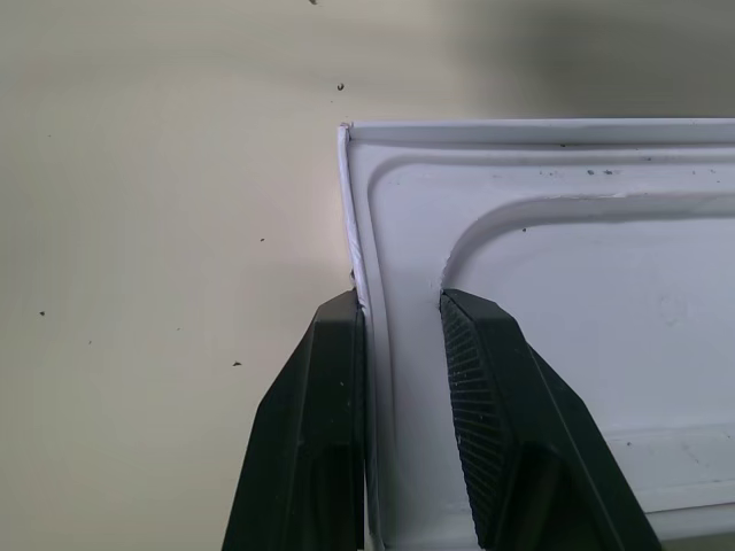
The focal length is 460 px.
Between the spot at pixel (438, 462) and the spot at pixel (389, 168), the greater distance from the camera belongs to the spot at pixel (389, 168).
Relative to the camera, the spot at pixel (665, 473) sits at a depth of 0.092 meters.
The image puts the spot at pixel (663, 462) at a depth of 0.093 meters.
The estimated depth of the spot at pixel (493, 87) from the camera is 0.141 meters.
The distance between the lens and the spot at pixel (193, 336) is 0.108 meters.
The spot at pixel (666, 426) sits 0.098 meters from the camera.
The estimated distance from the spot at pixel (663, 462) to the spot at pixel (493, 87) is 0.111 meters.
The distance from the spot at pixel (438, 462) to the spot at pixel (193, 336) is 0.062 meters.
